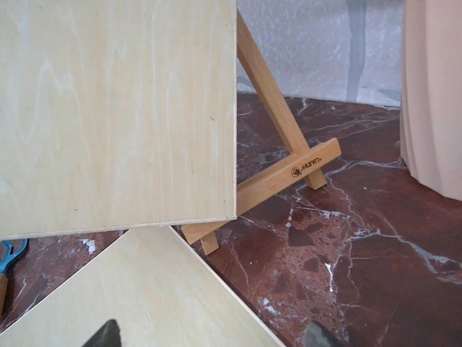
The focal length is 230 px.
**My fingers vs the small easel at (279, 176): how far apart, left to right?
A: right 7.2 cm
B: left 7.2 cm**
A: right 7.2 cm

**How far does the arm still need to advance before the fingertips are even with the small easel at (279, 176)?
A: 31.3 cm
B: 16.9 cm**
B: 16.9 cm

